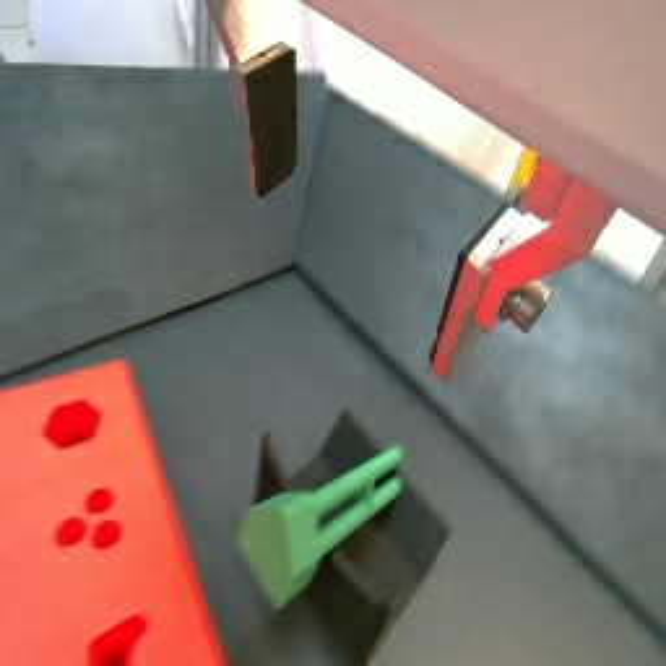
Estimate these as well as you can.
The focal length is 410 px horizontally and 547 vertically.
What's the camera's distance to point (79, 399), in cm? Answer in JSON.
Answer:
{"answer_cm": 30.3}
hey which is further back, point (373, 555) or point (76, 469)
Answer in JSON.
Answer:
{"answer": "point (373, 555)"}
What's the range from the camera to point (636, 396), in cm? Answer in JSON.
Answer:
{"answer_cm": 39.2}
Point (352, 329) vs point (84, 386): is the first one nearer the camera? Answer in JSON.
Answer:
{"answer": false}
